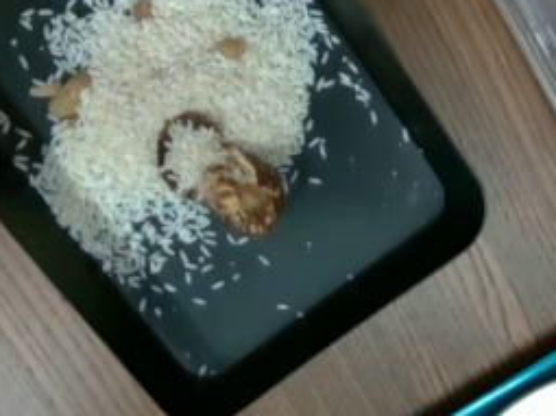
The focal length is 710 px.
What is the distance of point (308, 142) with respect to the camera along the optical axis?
1.173ft

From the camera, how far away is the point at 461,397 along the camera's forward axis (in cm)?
37.8

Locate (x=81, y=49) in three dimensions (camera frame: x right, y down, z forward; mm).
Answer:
(-92, -74, 350)

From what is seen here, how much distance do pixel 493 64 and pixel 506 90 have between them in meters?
0.015

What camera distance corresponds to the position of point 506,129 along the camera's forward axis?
35.8 centimetres

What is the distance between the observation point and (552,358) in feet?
1.191

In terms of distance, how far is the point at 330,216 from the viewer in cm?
36.3

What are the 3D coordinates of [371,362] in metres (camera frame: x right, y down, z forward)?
(0.051, 0.084, 0.374)

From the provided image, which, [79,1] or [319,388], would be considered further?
[319,388]

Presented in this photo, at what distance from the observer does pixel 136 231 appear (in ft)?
1.189

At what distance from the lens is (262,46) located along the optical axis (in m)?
0.349

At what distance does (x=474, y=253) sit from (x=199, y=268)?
144 mm

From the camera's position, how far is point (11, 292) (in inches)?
14.48

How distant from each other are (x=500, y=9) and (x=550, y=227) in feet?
0.374

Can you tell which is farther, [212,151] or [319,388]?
[319,388]

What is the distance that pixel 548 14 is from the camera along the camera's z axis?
1.133 ft

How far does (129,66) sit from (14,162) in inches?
2.90

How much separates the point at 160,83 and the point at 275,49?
0.189ft

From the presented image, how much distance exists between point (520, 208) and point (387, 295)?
8.4cm

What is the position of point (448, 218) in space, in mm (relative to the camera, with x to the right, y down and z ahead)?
(88, 6, 361)
